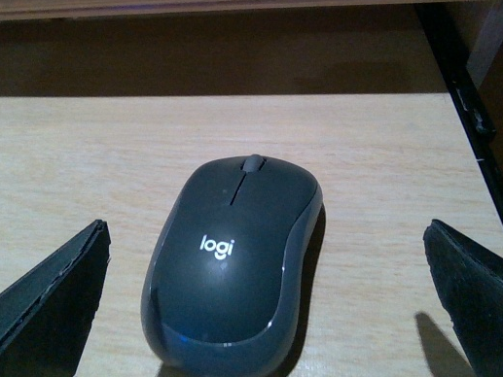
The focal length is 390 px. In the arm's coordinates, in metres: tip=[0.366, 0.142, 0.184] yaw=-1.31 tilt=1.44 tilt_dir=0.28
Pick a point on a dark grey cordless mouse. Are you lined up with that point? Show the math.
Dark grey cordless mouse: at (233, 260)
Where the gripper would land if lowered vertically: (270, 297)
Error right in the image ~ -0.010 m
Error up in the image ~ 0.010 m
Image right, in the arm's axes = (cos(yaw), sin(yaw)) = (cos(-1.31), sin(-1.31)) = (0.258, -0.966)
Image up, in the arm's axes = (-sin(yaw), cos(yaw)) = (0.966, 0.258)
Move = error right * image right + error up * image up = -0.010 * (0.258, -0.966) + 0.010 * (0.966, 0.258) = (0.007, 0.012) m
Goal = tip + move = (0.366, 0.142) + (0.007, 0.012) = (0.373, 0.154) m
Length of the move = sqrt(0.007**2 + 0.012**2) = 0.014 m
Lined up (within 0.02 m)? 0.014 < 0.02, so yes
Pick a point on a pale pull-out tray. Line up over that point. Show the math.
Pale pull-out tray: at (37, 164)
Where the gripper would land if lowered vertically: (270, 297)
Error right in the image ~ -0.126 m
Error up in the image ~ 0.102 m
Image right, in the arm's axes = (cos(yaw), sin(yaw)) = (cos(-1.31), sin(-1.31)) = (0.258, -0.966)
Image up, in the arm's axes = (-sin(yaw), cos(yaw)) = (0.966, 0.258)
Move = error right * image right + error up * image up = -0.126 * (0.258, -0.966) + 0.102 * (0.966, 0.258) = (0.066, 0.148) m
Goal = tip + move = (0.366, 0.142) + (0.066, 0.148) = (0.432, 0.290) m
Length of the move = sqrt(0.066**2 + 0.148**2) = 0.162 m
Lined up already (within 0.02 m)? 0.162 >= 0.02, so no
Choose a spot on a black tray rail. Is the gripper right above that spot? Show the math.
Black tray rail: at (475, 124)
Where the gripper would land if lowered vertically: (270, 297)
Error right in the image ~ 0.109 m
Error up in the image ~ 0.095 m
Image right, in the arm's axes = (cos(yaw), sin(yaw)) = (cos(-1.31), sin(-1.31)) = (0.258, -0.966)
Image up, in the arm's axes = (-sin(yaw), cos(yaw)) = (0.966, 0.258)
Move = error right * image right + error up * image up = 0.109 * (0.258, -0.966) + 0.095 * (0.966, 0.258) = (0.120, -0.081) m
Goal = tip + move = (0.366, 0.142) + (0.120, -0.081) = (0.486, 0.061) m
Length of the move = sqrt(0.120**2 + (-0.081)**2) = 0.145 m
Lined up (within 0.02 m)? 0.145 >= 0.02, so no
